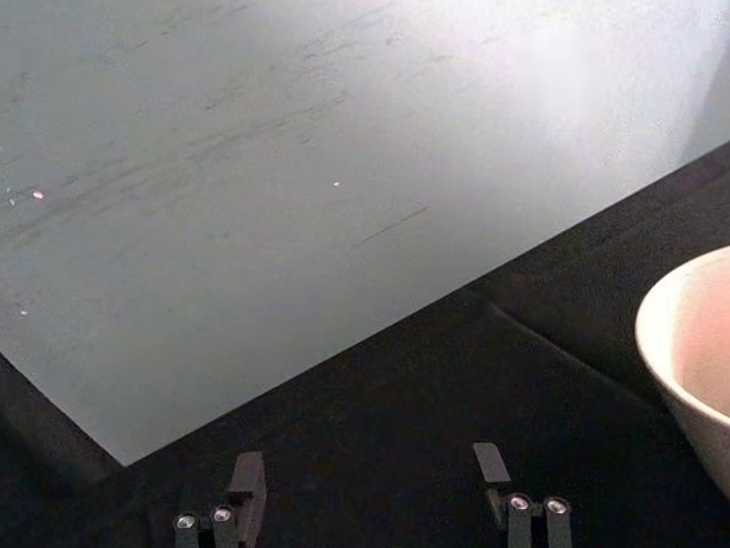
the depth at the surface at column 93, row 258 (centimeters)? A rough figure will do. ~62 cm
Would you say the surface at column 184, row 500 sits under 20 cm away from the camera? no
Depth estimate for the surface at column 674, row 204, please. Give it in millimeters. ~450 mm
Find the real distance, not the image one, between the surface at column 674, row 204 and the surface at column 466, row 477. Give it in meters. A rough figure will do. ~0.31 m
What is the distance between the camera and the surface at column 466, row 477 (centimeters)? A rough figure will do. ~30 cm
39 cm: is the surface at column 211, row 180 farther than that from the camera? yes
